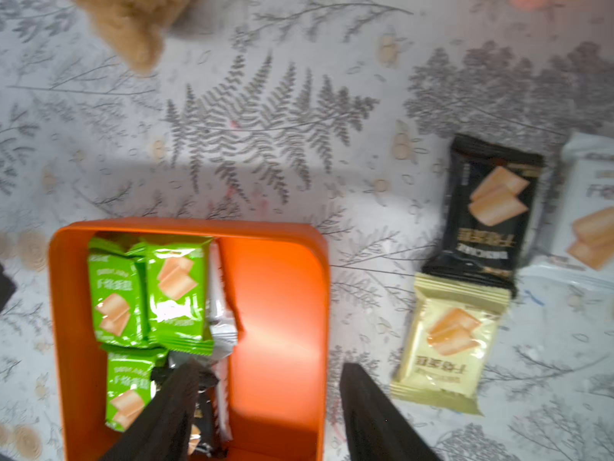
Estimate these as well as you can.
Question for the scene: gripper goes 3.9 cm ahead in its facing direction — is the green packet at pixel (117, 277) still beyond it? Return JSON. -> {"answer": true}
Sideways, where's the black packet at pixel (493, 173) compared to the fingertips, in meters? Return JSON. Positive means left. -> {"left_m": -0.13}
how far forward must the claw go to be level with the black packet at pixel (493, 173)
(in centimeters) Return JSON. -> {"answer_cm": 9}
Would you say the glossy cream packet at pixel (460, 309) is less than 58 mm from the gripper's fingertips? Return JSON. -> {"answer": false}
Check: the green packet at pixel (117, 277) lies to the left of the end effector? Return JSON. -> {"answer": true}
